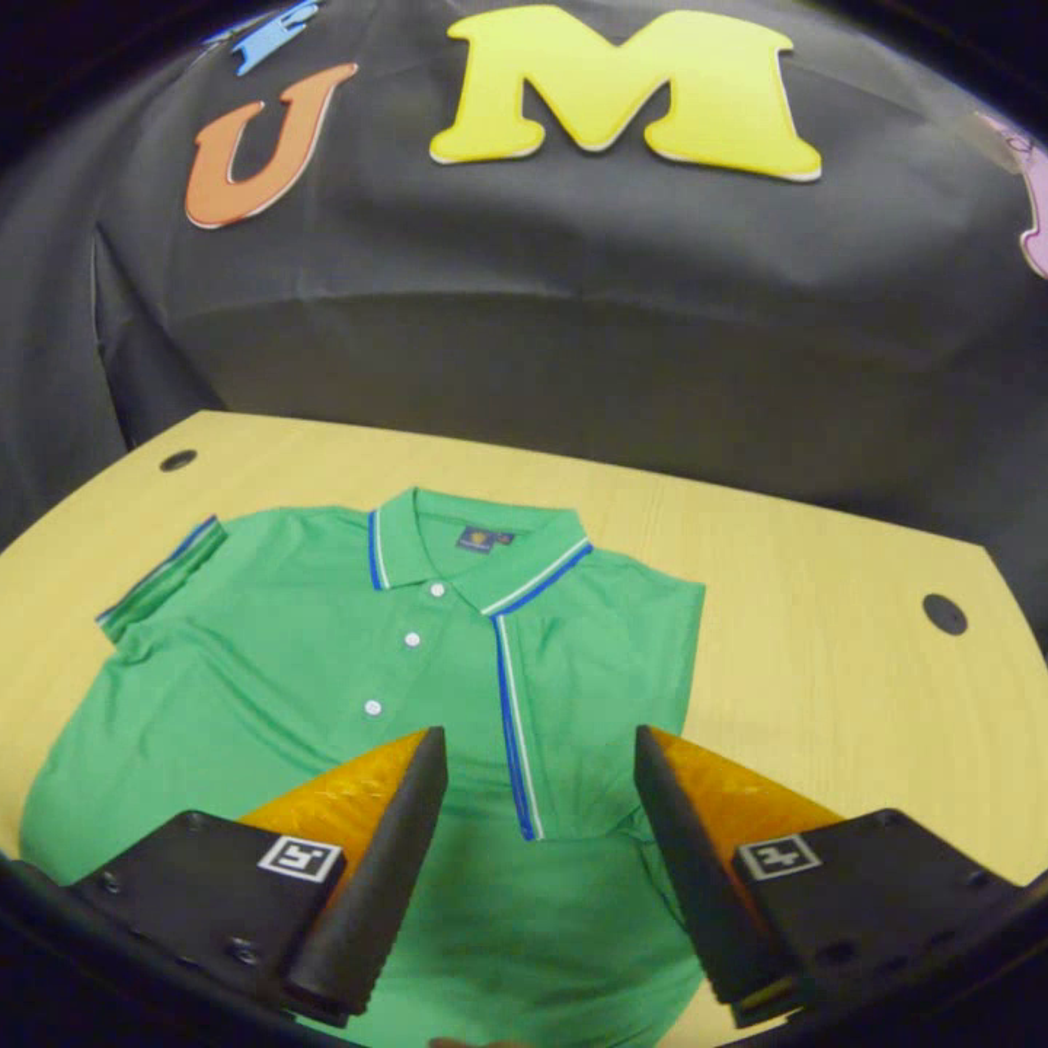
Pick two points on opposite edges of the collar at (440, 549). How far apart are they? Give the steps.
Physical span ≈ 15.7 cm
Opposite edges: (368, 539), (569, 568)
Span in the image = sqrt((569 - 368)^2 + (568 - 539)^2) = 203 px
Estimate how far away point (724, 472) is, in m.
0.447
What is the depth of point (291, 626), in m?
0.268
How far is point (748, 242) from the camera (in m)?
0.278
